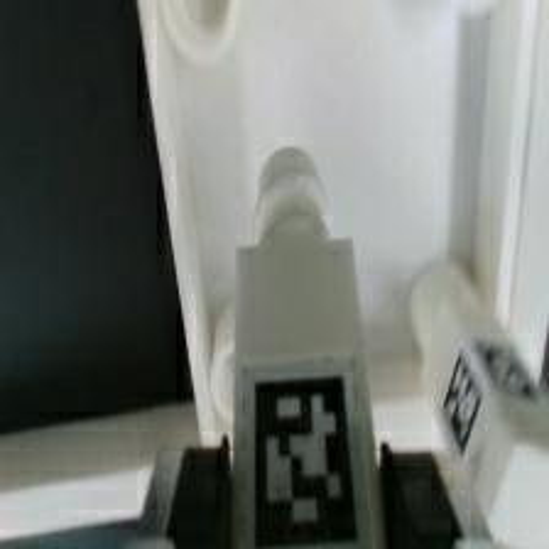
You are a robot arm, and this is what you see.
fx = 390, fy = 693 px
(1) From where this photo was taken, how far away is the spot at pixel x=72, y=422? Tell me briefly.
Solution: Close to 23.3 cm.
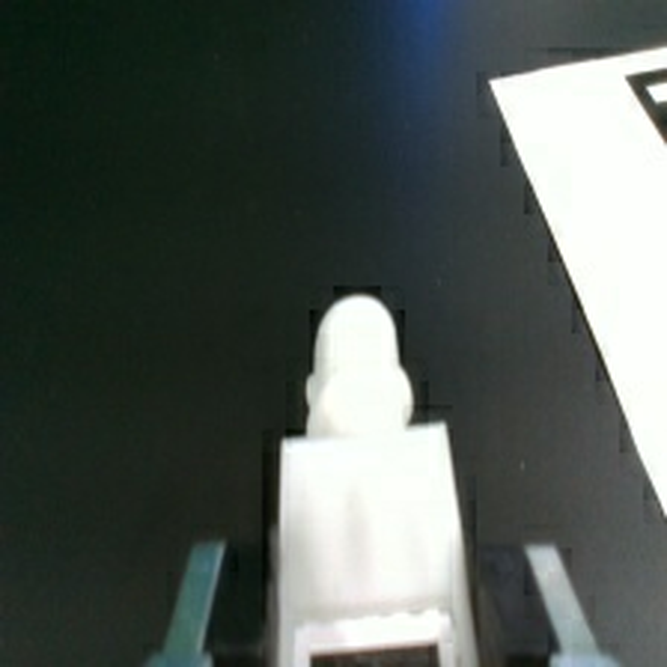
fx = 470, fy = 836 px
(2) From where this photo was taken, how far away is the spot at pixel x=466, y=400? Tell me briefly.
Solution: Close to 12.7 cm.
